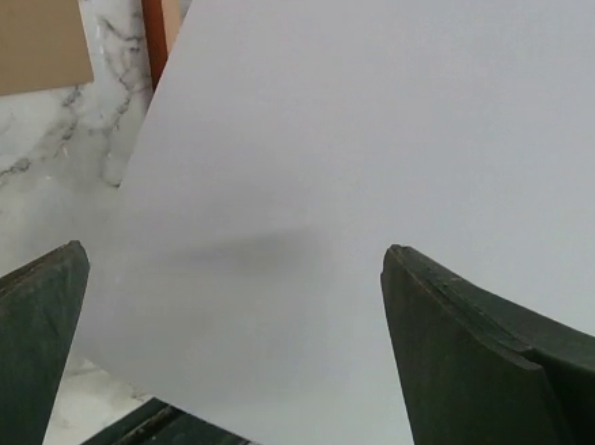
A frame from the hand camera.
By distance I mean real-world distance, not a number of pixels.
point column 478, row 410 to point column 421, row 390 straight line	0.030 meters
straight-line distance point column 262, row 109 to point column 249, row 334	0.083 meters
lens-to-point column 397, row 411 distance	0.203 meters
